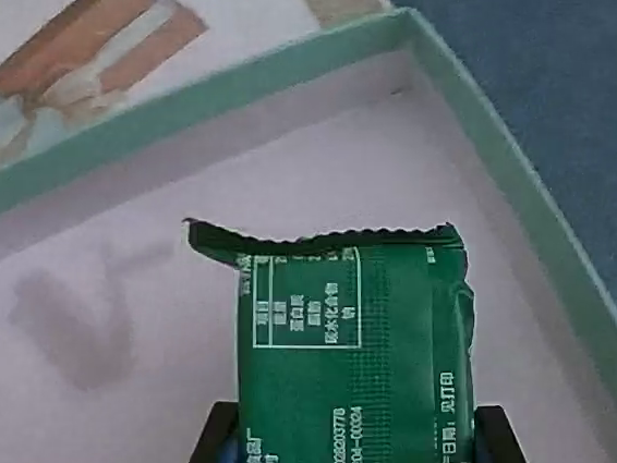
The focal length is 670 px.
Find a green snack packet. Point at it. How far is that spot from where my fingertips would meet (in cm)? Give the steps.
Where the fingertips would meet: at (355, 429), depth ≈ 12.9 cm
Green snack packet: at (352, 330), depth ≈ 10.9 cm
Ahead = object depth - fingertip depth = 10.9 - 12.9 = -2.0 cm
Right of the fingertips ≈ -0.1 cm
Down from the fingertips ≈ -2.2 cm
Straight-line distance = √(ahead² + right² + down²) = √((-2.0)² + (-0.1)² + (-2.2)²) = 3.0 cm
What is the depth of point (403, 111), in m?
0.173
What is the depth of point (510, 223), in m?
0.148
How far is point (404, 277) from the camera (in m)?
0.112
